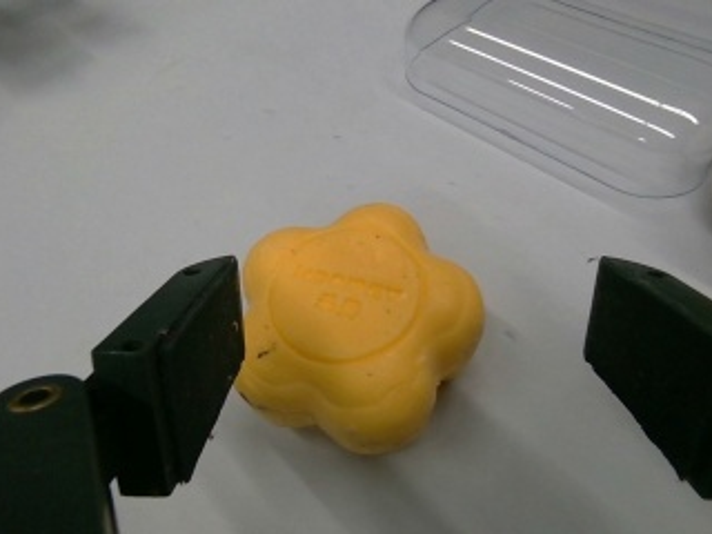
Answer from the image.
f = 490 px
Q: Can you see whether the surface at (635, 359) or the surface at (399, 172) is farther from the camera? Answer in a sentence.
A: My answer is the surface at (399, 172).
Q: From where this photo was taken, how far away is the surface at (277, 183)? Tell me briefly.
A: Around 0.189 m.
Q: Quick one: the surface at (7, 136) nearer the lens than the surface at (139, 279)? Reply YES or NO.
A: NO
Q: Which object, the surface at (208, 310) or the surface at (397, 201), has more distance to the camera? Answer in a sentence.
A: The surface at (397, 201) is further away.
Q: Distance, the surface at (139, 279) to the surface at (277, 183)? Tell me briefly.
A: Straight line: 0.061 m.
